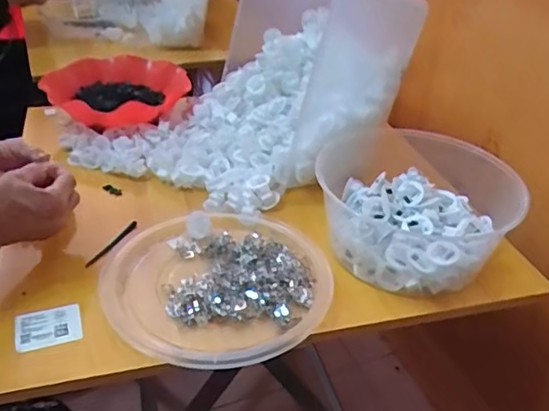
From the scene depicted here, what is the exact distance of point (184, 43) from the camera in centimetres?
142.9

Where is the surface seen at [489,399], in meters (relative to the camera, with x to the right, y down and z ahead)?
(0.430, 0.389, 1.096)

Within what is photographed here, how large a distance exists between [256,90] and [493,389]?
2.463ft

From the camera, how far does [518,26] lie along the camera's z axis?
0.771 meters

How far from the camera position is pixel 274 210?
726 millimetres

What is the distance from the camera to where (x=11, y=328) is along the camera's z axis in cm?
53.8

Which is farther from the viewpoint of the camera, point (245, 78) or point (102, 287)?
point (245, 78)

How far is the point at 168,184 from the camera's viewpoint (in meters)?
0.764

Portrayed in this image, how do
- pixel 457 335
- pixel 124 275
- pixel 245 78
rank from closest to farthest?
pixel 124 275 < pixel 245 78 < pixel 457 335

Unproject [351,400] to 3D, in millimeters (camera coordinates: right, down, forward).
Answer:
(164, 414, 1157)

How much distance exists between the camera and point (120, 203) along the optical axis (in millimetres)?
756

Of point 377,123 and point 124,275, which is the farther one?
point 377,123

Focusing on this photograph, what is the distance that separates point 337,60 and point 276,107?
172 millimetres

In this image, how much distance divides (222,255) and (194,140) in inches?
10.77

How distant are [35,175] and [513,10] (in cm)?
67.3

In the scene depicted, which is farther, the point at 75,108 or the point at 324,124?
the point at 75,108

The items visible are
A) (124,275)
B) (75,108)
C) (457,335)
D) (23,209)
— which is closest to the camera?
(23,209)

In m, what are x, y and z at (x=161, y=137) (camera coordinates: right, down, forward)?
(-0.178, -0.108, 0.862)

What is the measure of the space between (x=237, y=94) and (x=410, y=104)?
1.042 feet

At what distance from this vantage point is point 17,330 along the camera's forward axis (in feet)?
1.714

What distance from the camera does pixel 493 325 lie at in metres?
1.074

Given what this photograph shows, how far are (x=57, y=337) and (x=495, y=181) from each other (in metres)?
0.557

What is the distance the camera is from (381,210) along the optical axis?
0.645 meters
